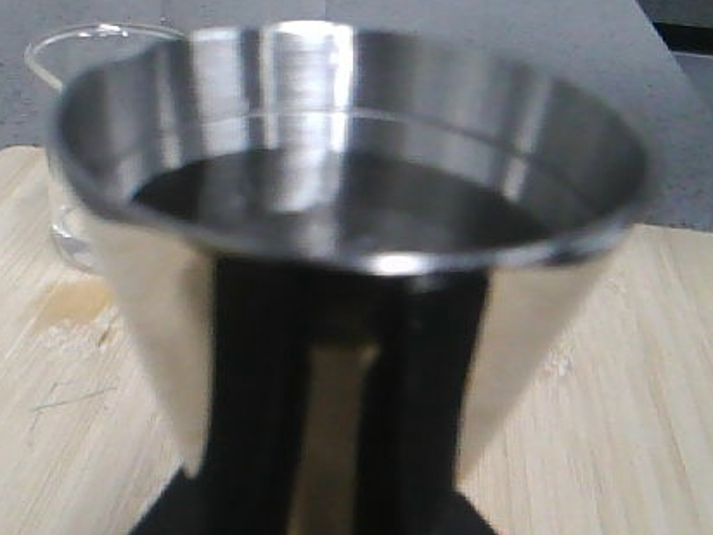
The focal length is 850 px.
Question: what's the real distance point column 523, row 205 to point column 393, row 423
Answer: 35 millimeters

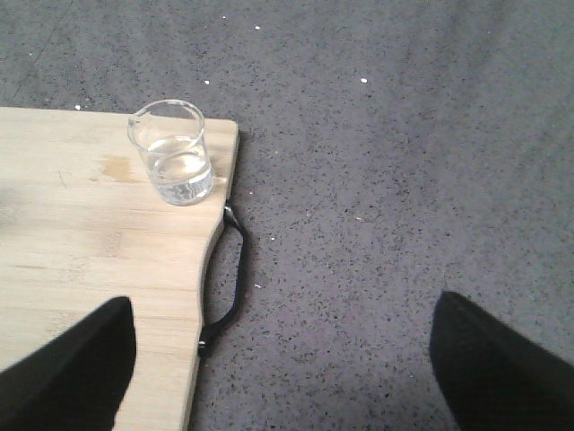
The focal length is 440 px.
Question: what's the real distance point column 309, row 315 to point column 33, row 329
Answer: 170 millimeters

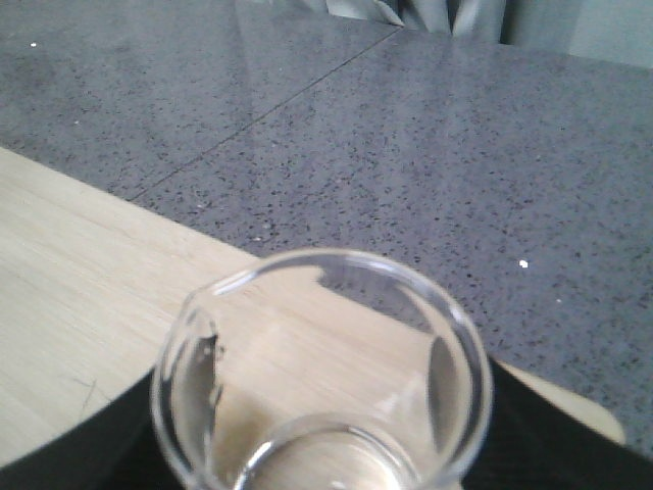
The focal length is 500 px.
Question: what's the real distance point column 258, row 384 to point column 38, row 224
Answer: 123 millimeters

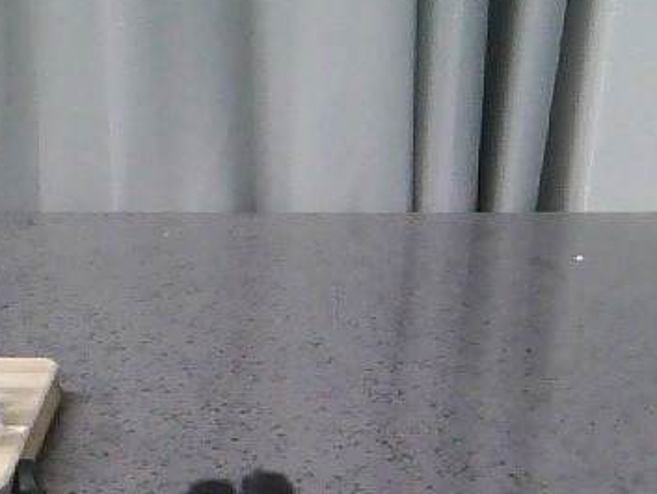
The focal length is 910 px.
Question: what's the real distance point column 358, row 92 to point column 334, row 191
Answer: 77 millimeters

